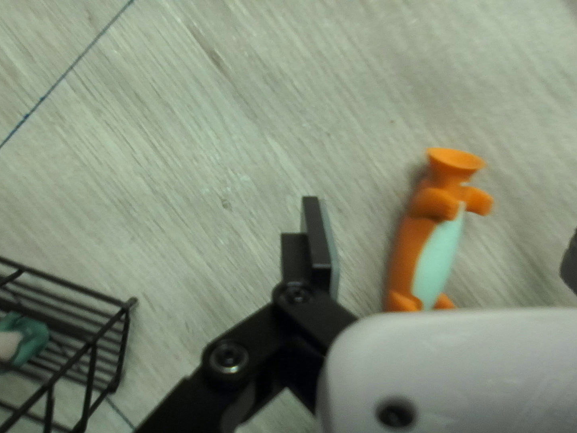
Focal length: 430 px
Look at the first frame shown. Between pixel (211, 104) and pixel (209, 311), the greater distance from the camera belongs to pixel (209, 311).
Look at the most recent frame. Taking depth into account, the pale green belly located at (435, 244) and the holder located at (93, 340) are 153 millimeters apart.
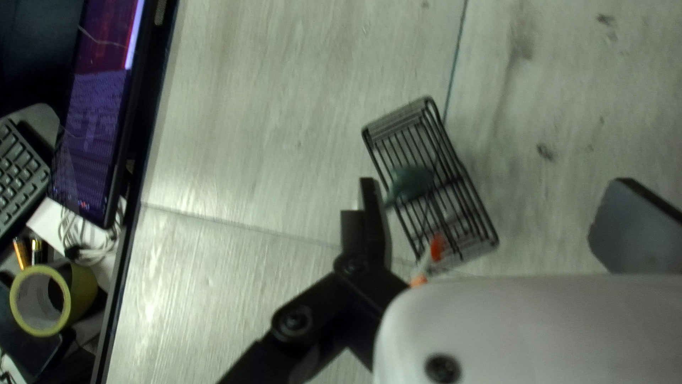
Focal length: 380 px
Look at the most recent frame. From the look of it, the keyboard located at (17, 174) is 563 millimeters from the camera.
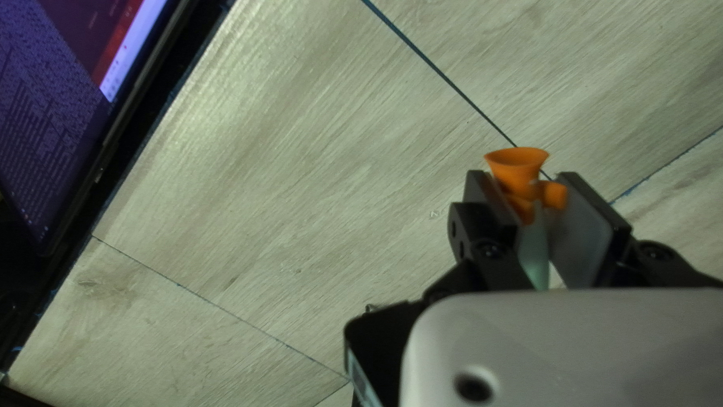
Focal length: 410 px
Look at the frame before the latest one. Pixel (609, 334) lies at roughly 72 millimeters from the camera.
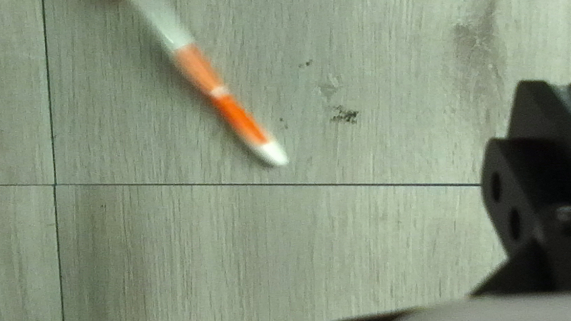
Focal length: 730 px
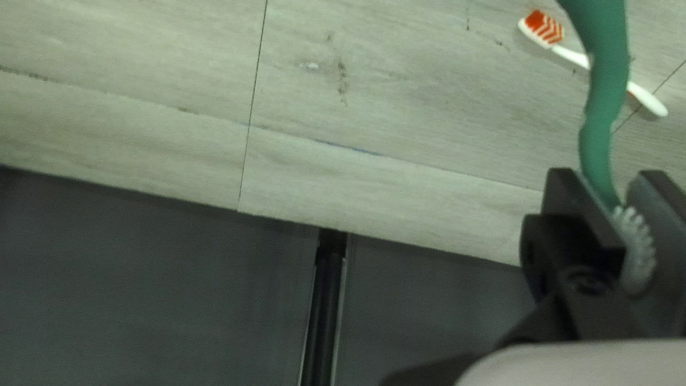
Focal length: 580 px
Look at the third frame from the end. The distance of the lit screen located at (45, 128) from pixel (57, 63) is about 54 millimeters.
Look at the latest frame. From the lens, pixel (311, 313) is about 741 millimeters away.
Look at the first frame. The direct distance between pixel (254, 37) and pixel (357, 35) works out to 41 millimeters.
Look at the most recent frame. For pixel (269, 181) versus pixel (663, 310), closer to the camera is pixel (663, 310).
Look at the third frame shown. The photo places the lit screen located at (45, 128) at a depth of 323 millimeters.
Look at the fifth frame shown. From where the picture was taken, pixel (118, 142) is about 585 millimeters away.
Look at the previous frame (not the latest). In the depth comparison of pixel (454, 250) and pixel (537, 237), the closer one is pixel (537, 237).
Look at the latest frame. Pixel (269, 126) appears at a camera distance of 540 millimeters.
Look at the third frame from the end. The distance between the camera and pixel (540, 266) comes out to 147 millimeters.
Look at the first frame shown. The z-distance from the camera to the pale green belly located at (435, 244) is 174 millimeters.
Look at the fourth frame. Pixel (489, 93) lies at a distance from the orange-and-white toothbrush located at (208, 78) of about 158 millimeters.
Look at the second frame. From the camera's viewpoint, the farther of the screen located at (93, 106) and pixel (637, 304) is the screen located at (93, 106).
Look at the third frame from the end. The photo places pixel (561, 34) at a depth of 261 millimeters.
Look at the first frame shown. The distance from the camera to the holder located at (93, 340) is 190 millimeters.
